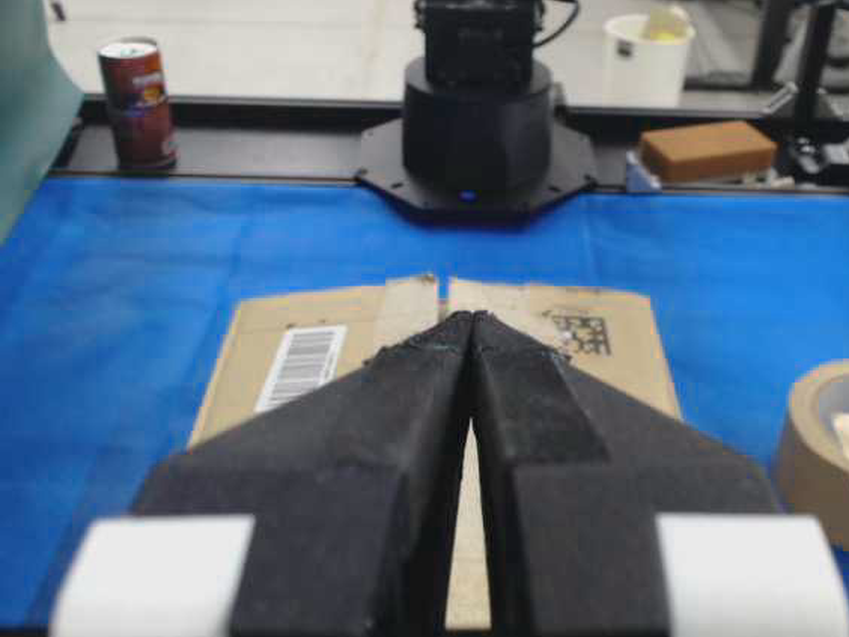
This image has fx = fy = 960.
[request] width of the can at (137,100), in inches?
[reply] I'd say 2.1 inches.
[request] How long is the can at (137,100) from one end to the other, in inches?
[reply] around 4.8 inches
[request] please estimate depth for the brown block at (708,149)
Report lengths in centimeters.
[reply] The depth is 85.3 centimeters.
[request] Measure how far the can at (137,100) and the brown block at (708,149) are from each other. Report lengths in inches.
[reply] Roughly 19.9 inches.
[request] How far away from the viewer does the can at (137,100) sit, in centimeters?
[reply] 83.6 centimeters or so.
